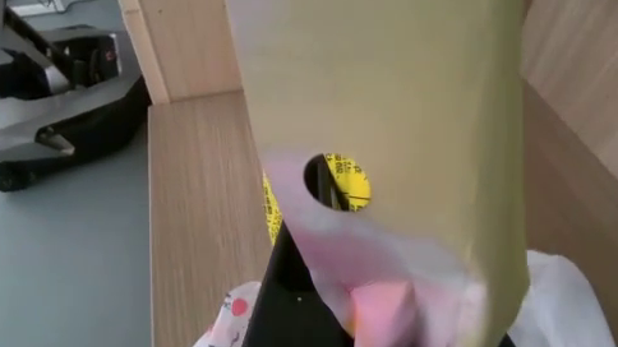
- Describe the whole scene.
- A large, pale yellow and pinkish item with a round hole fills much of the view, close to the camera and partly hiding a black gripper with yellow markings. Behind it is a brown wood-grain surface with wooden panels, and some white material shows near the bottom. To the left is a grey floor with a dark piece of equipment or furniture on it.
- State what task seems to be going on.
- The gripper seems to be handling a pale yellow and pink item above a wooden surface.
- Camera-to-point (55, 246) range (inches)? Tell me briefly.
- About 44.2 inches.
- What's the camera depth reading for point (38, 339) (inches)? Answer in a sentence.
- The camera is 37.8 inches from point (38, 339).
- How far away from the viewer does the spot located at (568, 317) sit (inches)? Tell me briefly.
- Roughly 8.3 inches.
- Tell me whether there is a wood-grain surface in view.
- Yes, there is.
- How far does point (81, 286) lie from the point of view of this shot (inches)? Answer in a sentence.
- The camera is 41.2 inches from point (81, 286).
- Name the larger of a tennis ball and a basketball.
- A basketball.
